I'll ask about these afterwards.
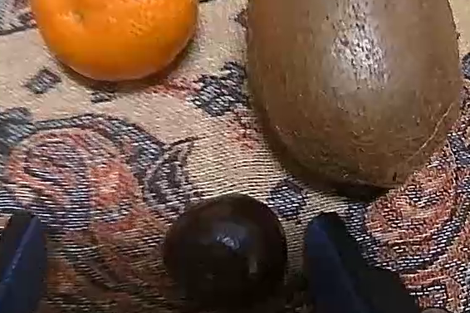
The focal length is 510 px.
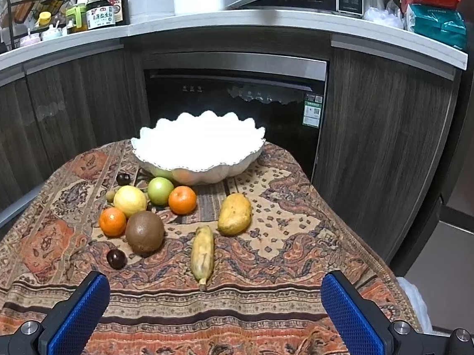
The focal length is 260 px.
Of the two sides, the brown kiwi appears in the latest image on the left.
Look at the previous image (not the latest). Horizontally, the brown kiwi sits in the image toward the right.
